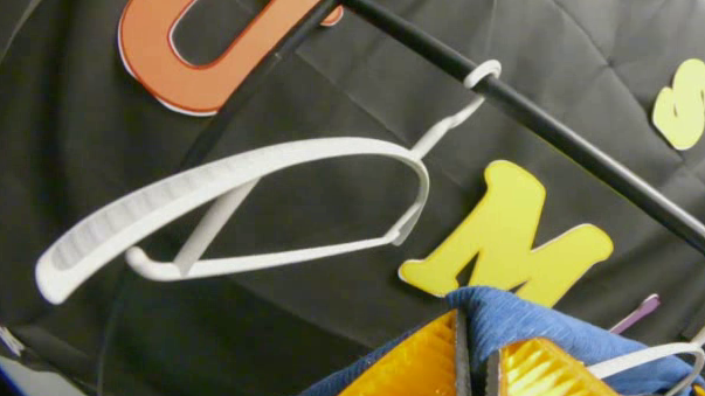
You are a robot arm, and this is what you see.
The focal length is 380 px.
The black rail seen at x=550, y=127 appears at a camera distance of 0.182 m.
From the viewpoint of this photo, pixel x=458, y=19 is 0.465 m away.
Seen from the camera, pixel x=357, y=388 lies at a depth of 0.092 m.
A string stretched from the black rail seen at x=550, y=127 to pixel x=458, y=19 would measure 0.378 m.
